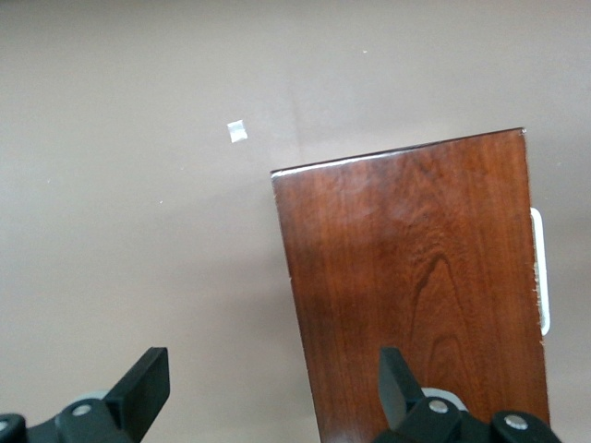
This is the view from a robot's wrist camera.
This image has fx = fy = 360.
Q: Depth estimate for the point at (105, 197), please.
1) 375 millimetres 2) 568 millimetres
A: 2
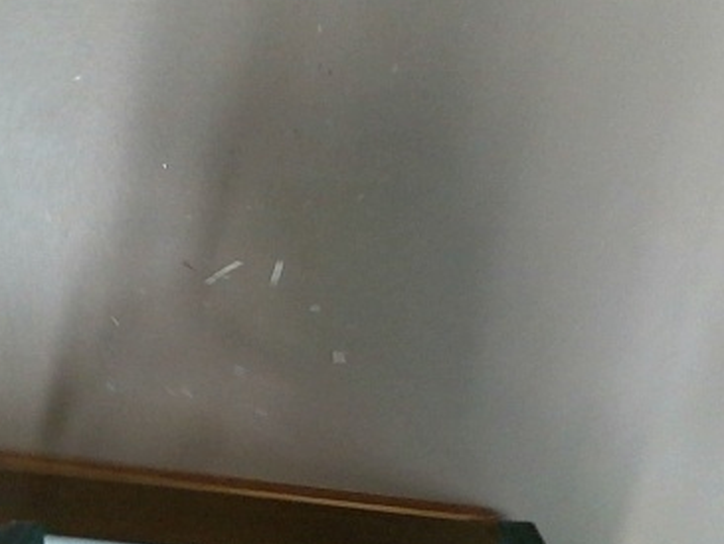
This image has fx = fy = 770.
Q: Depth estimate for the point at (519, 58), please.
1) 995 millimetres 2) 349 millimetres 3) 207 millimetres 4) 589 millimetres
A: 2
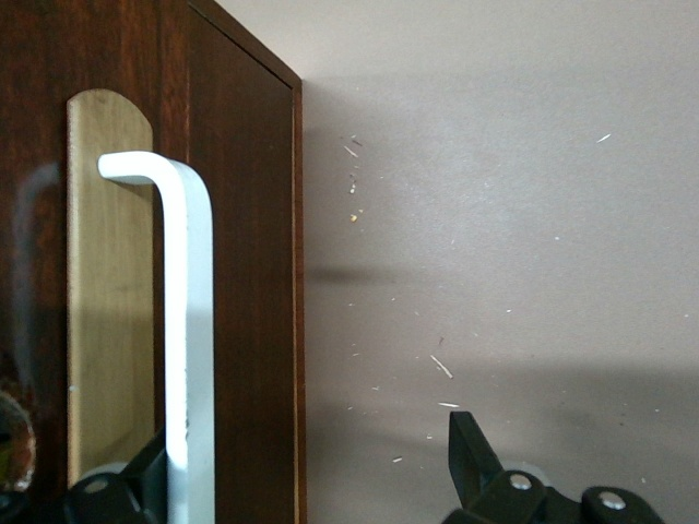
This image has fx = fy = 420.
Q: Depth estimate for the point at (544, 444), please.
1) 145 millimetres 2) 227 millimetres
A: 2
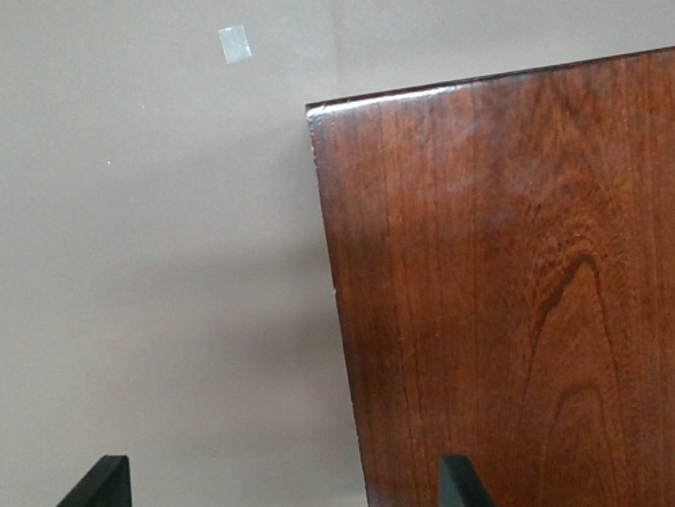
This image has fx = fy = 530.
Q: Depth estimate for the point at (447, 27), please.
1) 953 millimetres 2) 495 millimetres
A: 2
